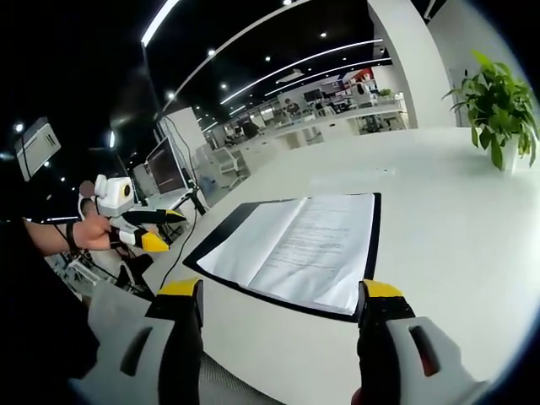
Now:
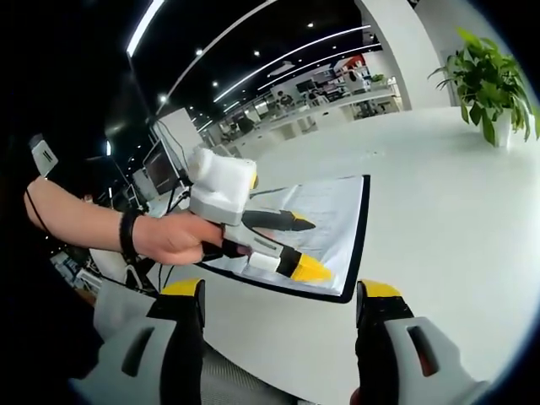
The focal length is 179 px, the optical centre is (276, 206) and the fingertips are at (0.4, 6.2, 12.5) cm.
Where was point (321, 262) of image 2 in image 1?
[334, 280]
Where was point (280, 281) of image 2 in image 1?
[290, 297]
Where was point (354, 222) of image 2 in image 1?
[366, 240]
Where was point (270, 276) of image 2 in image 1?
[279, 291]
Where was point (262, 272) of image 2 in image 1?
[271, 286]
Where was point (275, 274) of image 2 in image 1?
[285, 290]
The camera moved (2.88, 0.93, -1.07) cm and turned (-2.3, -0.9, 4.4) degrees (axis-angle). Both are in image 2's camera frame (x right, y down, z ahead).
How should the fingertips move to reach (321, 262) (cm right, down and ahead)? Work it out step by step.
Match in image 1: (334, 280)
Lens distortion: too large to triangulate
Depth ≈ 24.4 cm
Right of the camera ≈ 6.5 cm
Down from the camera ≈ 8.1 cm
From the fingertips = (right, down, depth) − fingertips = (6.5, 8.1, 24.4) − (0.4, 6.2, 12.5) = (6.1, 1.9, 11.9) cm
Would the fingertips close on that exact spot? no
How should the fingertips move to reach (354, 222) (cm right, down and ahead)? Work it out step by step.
Match in image 1: (366, 240)
Lens distortion: too large to triangulate
Depth ≈ 28.6 cm
Right of the camera ≈ 13.5 cm
Down from the camera ≈ 2.7 cm
From the fingertips = (right, down, depth) − fingertips = (13.5, 2.7, 28.6) − (0.4, 6.2, 12.5) = (13.1, -3.5, 16.1) cm
Would the fingertips close on that exact spot? no
